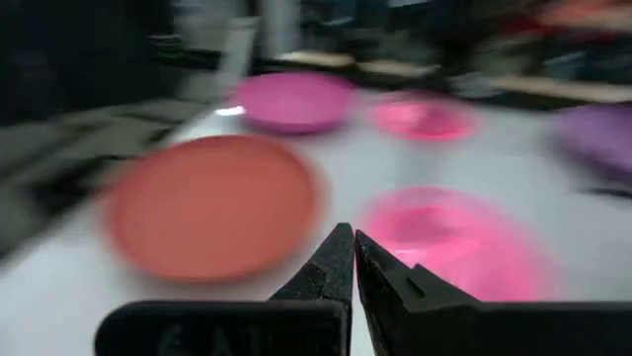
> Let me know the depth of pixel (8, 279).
Around 0.254 m.
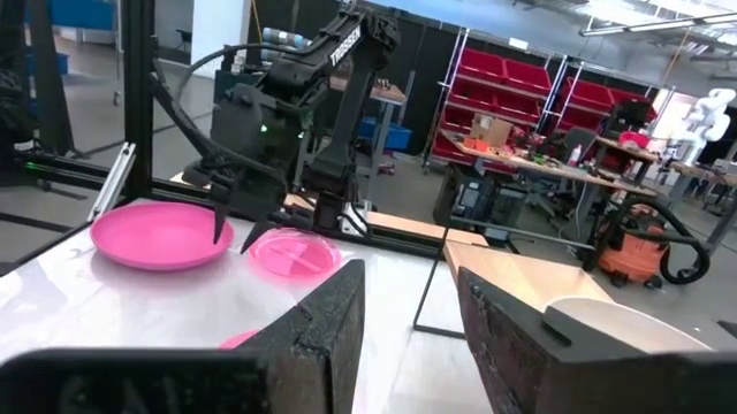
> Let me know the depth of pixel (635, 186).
Around 3.074 m.
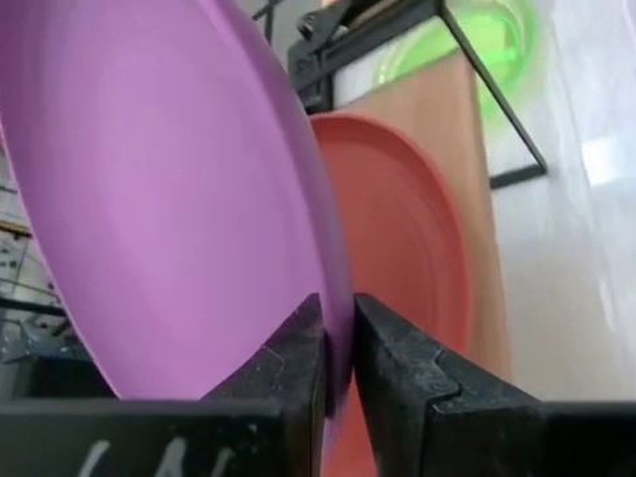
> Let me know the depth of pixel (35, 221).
Around 0.197 m.
